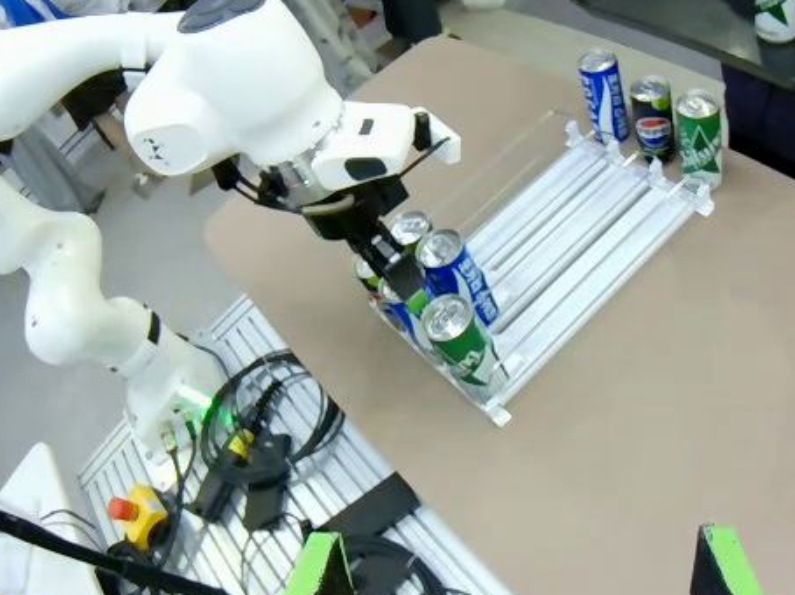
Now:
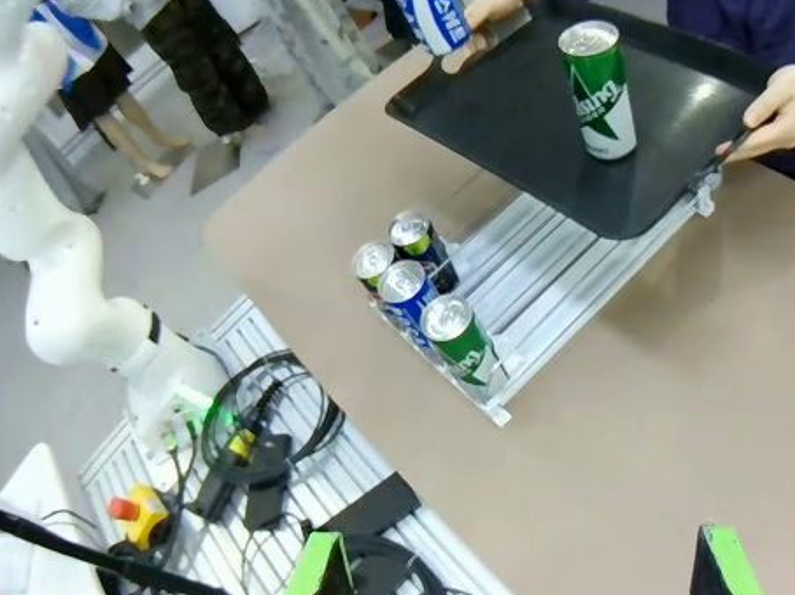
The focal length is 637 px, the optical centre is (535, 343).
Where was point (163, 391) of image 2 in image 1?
[163, 391]
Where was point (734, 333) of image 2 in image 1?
[735, 333]
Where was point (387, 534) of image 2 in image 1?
[387, 534]
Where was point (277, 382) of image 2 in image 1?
[276, 382]
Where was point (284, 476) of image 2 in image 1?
[284, 476]
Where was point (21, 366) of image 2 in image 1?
[21, 367]
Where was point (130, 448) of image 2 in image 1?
[129, 448]
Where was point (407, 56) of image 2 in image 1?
[407, 56]
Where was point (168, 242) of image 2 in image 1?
[168, 241]
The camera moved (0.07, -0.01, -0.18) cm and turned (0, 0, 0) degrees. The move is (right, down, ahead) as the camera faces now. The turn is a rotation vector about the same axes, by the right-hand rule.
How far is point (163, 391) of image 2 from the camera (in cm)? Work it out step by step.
Same point in image 1: (163, 391)
Lens distortion: too large to triangulate
Estimated depth: about 89.2 cm
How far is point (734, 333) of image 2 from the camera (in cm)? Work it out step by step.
Same point in image 1: (735, 333)
Lens distortion: small
Corrected for the turn = (735, 333) rotated by (0, 0, 0) degrees = (735, 333)
Shift in x = 735 - 734 = 1 px, too small to triangulate
Estimated depth: about 67.7 cm
